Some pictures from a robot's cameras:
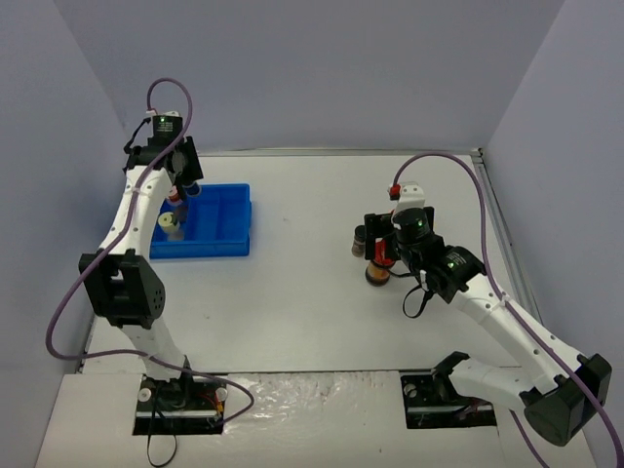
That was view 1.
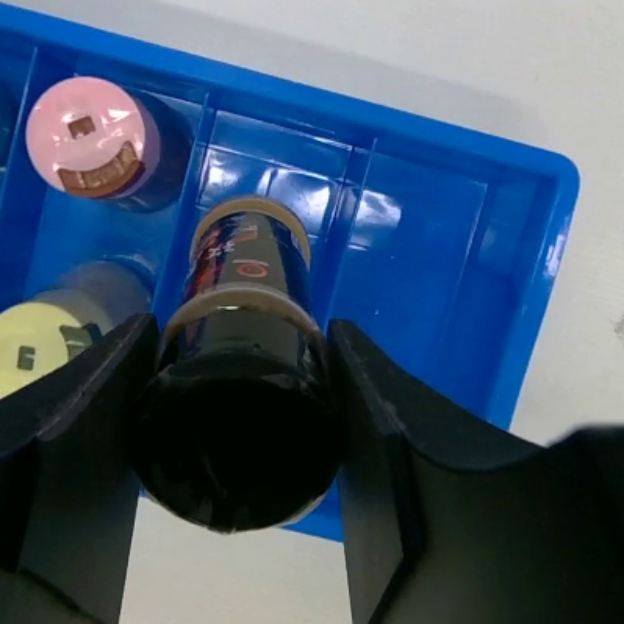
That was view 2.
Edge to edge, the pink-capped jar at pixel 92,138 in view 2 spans 4.4 cm.
